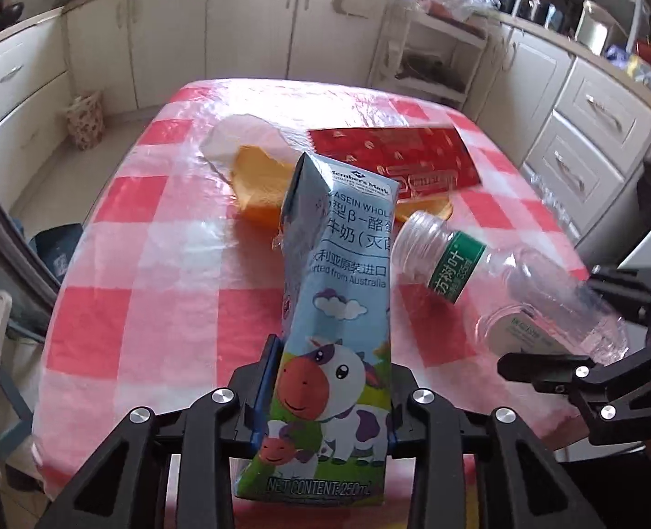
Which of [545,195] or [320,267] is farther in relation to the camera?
[545,195]

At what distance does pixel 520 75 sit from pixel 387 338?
43.03 inches

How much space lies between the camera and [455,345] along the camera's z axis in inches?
6.01

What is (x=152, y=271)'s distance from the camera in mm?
148

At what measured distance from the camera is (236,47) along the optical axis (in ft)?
2.891

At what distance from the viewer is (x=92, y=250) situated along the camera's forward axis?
145 mm

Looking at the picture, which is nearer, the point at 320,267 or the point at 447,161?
the point at 320,267

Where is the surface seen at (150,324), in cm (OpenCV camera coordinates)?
(-9.3, 3.2, 12.8)

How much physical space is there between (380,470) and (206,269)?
0.453 feet

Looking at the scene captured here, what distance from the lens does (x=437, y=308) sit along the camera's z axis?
0.547 ft

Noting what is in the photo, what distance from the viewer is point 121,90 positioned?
873mm

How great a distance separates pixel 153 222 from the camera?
0.170 metres

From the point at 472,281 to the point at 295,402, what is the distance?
108 mm

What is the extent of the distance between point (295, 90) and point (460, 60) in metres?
1.083

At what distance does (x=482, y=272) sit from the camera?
128 mm

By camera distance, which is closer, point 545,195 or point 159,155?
point 159,155

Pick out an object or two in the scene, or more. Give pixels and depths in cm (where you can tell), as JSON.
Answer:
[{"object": "white shelf rack", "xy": [432, 60], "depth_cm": 91.0}, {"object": "red-and-white checked table", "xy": [161, 294], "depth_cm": 14.0}, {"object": "red wrapper", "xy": [395, 161], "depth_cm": 20.0}, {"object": "bottle", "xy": [505, 285], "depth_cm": 11.4}, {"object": "floral bag", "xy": [85, 120]}, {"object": "white tissue", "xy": [239, 133], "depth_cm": 23.0}]

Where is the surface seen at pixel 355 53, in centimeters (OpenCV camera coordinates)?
(13.3, -90.6, 96.4)
